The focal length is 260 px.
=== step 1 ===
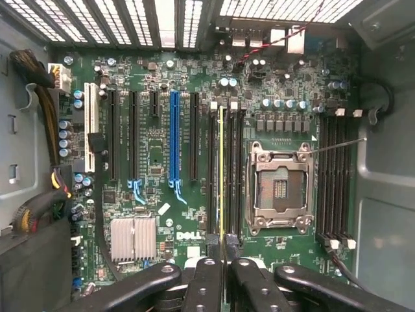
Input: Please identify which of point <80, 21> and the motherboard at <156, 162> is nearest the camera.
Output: point <80, 21>
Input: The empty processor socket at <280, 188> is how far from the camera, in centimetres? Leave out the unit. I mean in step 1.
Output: 28.0
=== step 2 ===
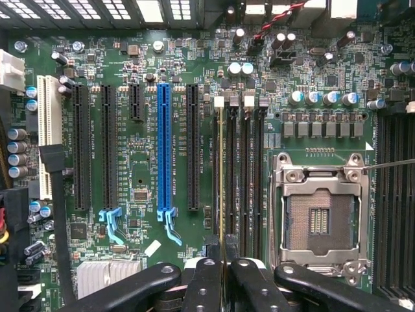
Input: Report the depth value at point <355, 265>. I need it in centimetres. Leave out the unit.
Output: 19.1
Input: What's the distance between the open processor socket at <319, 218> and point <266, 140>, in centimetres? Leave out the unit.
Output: 7.2
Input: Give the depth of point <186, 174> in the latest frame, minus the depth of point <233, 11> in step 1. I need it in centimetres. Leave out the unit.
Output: -3.3
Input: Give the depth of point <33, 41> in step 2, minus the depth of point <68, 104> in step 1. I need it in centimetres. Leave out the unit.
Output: -6.9
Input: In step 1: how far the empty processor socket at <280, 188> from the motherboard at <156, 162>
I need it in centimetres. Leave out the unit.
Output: 13.7
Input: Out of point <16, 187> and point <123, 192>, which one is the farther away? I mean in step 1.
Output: point <123, 192>
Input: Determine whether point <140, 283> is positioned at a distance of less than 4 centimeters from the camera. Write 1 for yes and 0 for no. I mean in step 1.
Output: 0
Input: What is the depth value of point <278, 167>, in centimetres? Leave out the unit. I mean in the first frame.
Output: 27.8
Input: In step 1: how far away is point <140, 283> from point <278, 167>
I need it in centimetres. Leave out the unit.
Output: 21.7
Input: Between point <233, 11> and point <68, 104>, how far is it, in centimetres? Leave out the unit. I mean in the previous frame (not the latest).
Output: 18.1
